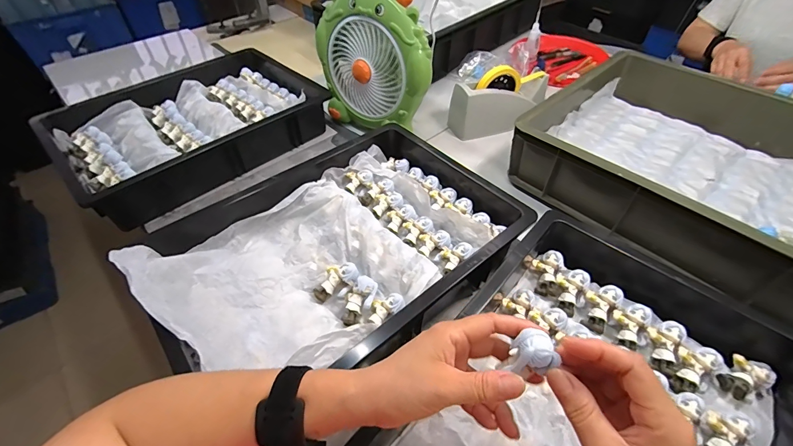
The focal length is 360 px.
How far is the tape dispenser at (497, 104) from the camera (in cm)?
75.0
